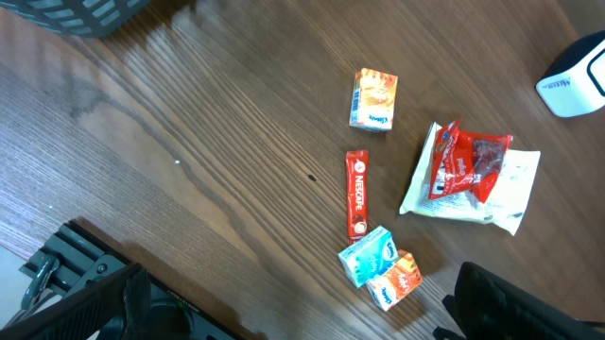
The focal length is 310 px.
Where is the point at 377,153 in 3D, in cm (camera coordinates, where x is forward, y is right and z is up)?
(43.4, 10.6, 2.4)

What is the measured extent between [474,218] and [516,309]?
42.9 centimetres

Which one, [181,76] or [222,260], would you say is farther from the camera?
[222,260]

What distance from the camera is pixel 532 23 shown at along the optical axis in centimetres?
51.0

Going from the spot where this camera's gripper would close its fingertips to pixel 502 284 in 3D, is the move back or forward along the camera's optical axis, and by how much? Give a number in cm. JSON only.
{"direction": "back", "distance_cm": 1.9}

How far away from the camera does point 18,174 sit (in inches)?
12.37

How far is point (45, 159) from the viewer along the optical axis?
32.0cm

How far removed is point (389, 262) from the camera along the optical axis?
413mm

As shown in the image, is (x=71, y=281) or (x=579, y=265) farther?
(x=579, y=265)

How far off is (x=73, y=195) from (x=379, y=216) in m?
0.377

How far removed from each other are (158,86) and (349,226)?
11.62 inches

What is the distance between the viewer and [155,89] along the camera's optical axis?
0.348 m

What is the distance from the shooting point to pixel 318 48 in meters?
0.402

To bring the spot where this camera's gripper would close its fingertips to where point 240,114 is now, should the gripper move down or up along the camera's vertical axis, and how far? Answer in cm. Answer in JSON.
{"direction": "up", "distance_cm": 10.2}

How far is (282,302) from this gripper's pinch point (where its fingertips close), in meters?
0.339

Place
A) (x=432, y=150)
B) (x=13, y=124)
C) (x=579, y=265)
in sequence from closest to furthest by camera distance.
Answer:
(x=13, y=124), (x=432, y=150), (x=579, y=265)

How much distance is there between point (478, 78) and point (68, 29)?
53.4 centimetres

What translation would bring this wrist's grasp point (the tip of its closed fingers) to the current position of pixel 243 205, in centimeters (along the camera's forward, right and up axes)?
(28.7, -7.3, -0.9)

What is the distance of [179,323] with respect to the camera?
0.987 ft

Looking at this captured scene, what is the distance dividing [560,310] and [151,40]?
2.592ft

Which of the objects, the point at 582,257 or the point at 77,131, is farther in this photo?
the point at 582,257

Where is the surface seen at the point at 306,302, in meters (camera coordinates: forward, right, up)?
(0.413, 0.005, -0.178)

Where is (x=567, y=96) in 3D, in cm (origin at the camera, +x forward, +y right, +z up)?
(49.0, 42.8, 12.0)

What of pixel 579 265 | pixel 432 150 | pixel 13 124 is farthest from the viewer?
pixel 579 265

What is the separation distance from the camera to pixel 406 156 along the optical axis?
448mm

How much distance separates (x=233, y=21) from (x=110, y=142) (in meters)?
0.200

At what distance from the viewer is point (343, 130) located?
41.8 centimetres
